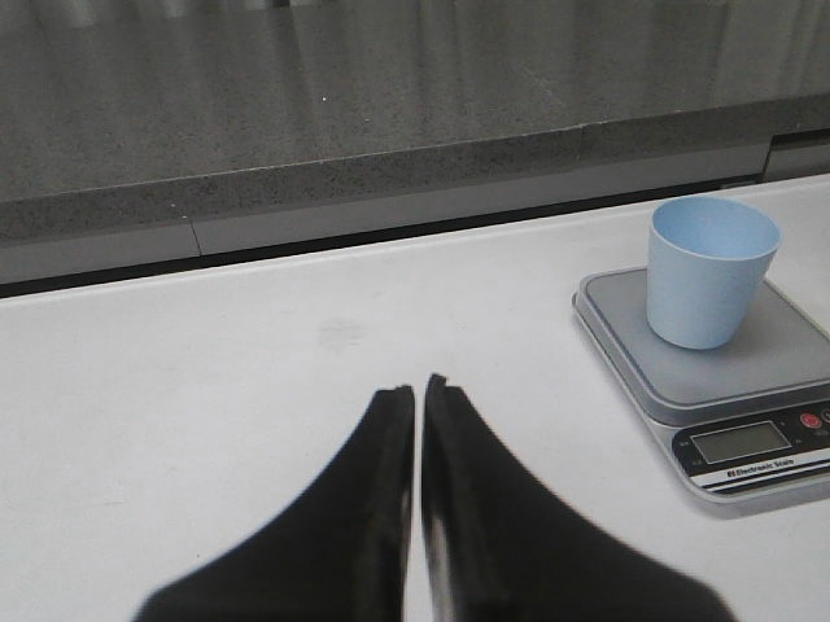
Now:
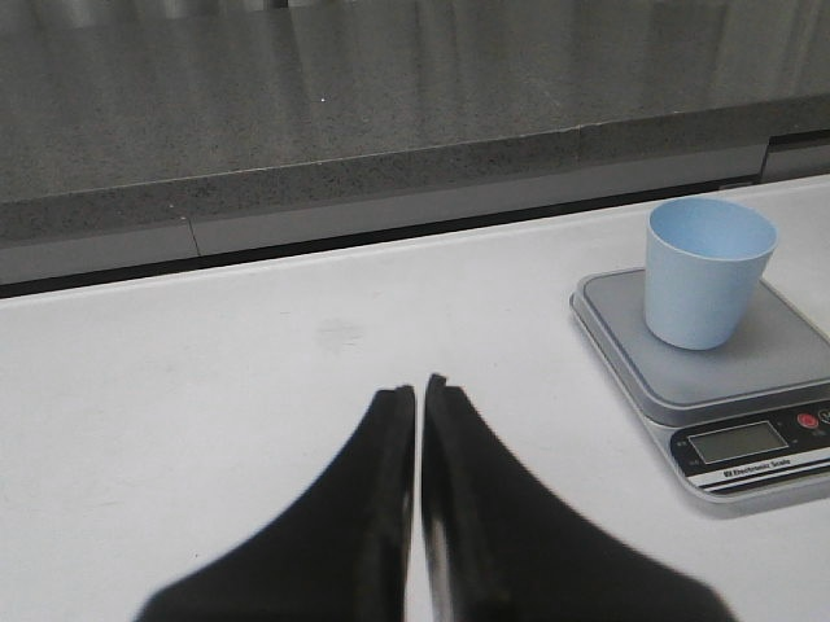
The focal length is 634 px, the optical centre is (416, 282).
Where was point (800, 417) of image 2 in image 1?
[804, 417]
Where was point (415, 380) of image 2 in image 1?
[415, 380]
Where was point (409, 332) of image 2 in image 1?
[410, 331]
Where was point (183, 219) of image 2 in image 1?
[184, 218]
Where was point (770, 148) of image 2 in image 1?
[773, 147]
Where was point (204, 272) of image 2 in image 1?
[205, 272]
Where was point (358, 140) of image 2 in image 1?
[359, 139]
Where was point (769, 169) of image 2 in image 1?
[771, 168]
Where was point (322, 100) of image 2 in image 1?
[323, 99]
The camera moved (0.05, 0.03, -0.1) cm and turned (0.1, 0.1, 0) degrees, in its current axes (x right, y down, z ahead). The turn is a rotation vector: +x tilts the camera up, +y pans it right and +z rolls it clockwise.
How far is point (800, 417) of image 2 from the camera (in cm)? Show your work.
Same point in image 1: (804, 417)
Lens distortion: small
With the camera's turn undone = (804, 417) rotated by (-0.1, -0.1, 0) degrees = (803, 418)
Parallax in x = 803 - 800 = 3 px, too small to triangulate
Estimated depth: about 39.8 cm
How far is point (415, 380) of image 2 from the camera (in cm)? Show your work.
Same point in image 1: (415, 380)
Lens distortion: small
With the camera's turn undone = (415, 380) rotated by (-0.1, -0.1, 0) degrees = (414, 381)
Parallax in x = 414 - 415 = -1 px, too small to triangulate
Estimated depth: about 47.4 cm
